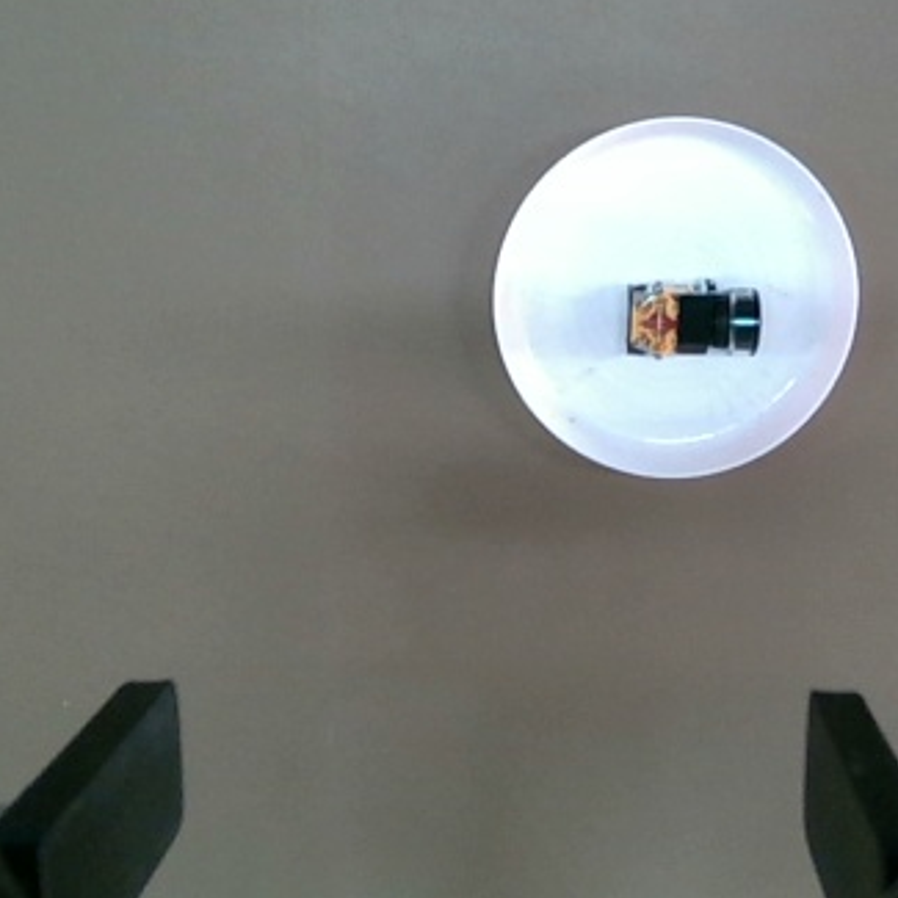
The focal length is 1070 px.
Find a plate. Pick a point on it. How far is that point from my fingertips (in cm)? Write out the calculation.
Where the fingertips would meet: at (502, 717), depth ≈ 16.4 cm
Plate: at (672, 197), depth ≈ 54.8 cm
Forward = object depth - fingertip depth = 54.8 - 16.4 = 38.4 cm
Right of the fingertips ≈ 6.2 cm
Down from the fingertips ≈ -12.6 cm
Total distance = √(forward² + right² + down²) = √(38.4² + 6.2² + (-12.6)²) = 40.9 cm
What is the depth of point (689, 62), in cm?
54.2
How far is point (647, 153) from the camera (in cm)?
54.1
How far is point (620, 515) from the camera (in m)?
0.585
